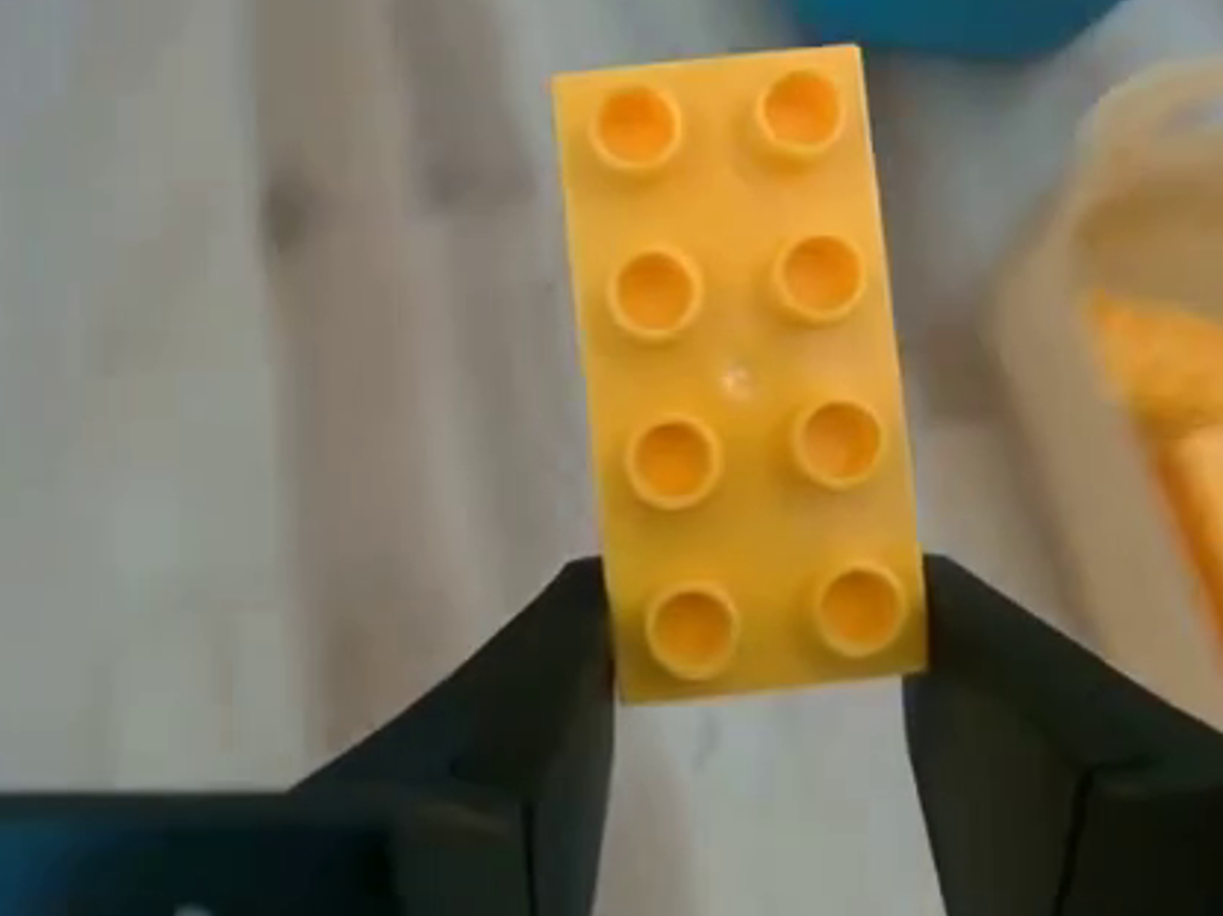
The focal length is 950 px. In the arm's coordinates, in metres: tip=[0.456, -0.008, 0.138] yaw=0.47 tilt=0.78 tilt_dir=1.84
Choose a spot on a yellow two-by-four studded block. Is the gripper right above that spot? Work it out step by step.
Yellow two-by-four studded block: at (738, 349)
Spot straight below the gripper: (737, 600)
Gap right in the picture: about -0.006 m
Gap up in the picture: about 0.019 m
Picture right, in the arm's axes = (cos(yaw), sin(yaw)) = (cos(0.47), sin(0.47)) = (0.892, 0.453)
Picture up, in the arm's axes = (-sin(yaw), cos(yaw)) = (-0.453, 0.892)
Move = gap right * picture right + gap up * picture up = -0.006 * (0.892, 0.453) + 0.019 * (-0.453, 0.892) = (-0.014, 0.014) m
New position = tip + move = (0.456, -0.008) + (-0.014, 0.014) = (0.442, 0.006) m
Distance to move = sqrt((-0.014)^2 + 0.014^2) = 0.01980 m
Lined up (within 0.02 m)? 0.01980 < 0.02, so yes
